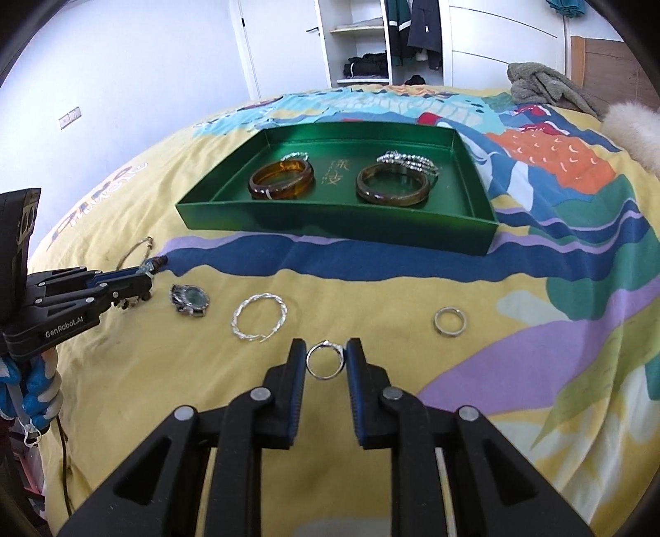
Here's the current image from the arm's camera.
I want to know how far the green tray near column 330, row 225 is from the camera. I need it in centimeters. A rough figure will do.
20 cm or so.
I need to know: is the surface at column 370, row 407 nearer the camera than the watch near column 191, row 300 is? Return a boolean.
True
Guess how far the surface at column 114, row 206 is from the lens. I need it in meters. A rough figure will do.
Looks like 0.38 m.
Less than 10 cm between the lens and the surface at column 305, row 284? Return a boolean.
False
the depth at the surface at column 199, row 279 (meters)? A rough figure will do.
0.20 m from the camera.
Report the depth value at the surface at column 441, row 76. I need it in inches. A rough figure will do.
I'd say 44 in.
